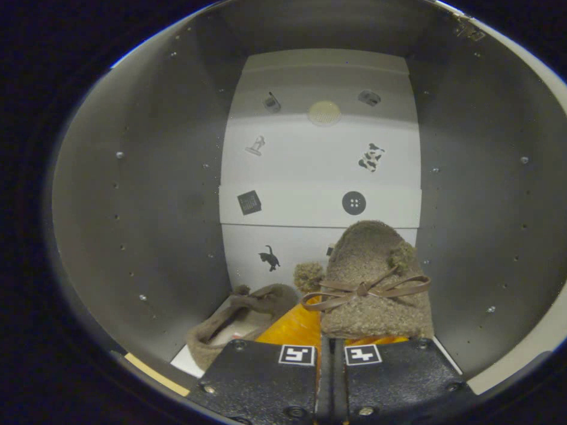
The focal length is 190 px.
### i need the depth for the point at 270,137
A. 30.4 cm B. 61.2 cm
A. 30.4 cm

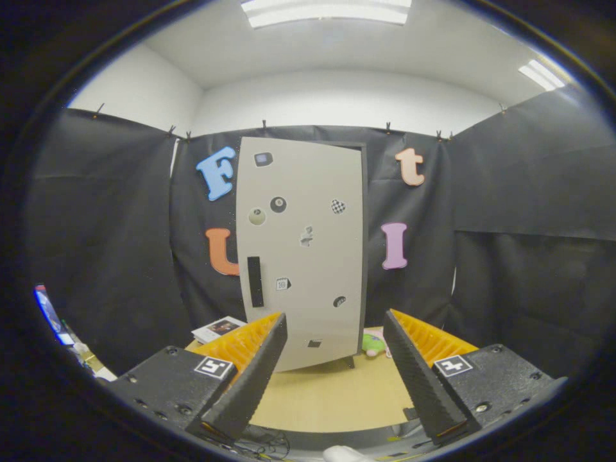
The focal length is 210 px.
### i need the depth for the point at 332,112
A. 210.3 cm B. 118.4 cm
B. 118.4 cm

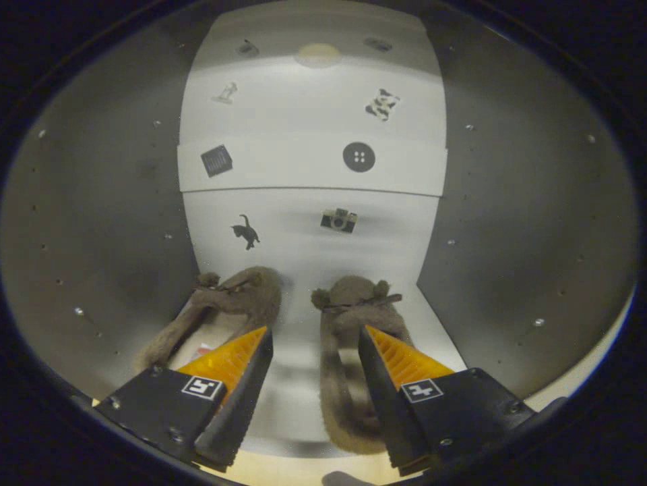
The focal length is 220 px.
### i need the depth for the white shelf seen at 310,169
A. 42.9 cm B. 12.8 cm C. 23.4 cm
C. 23.4 cm

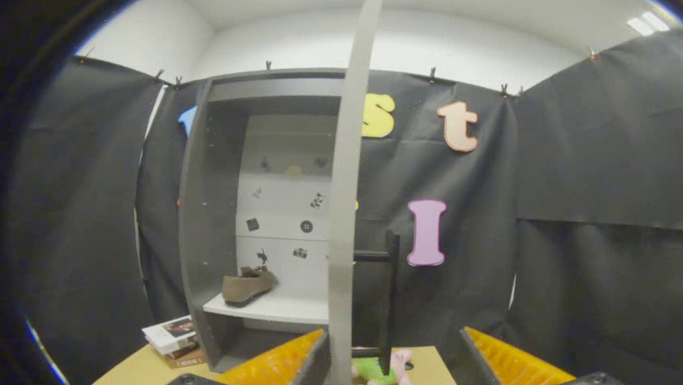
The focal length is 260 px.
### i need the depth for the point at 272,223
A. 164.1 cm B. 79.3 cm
B. 79.3 cm

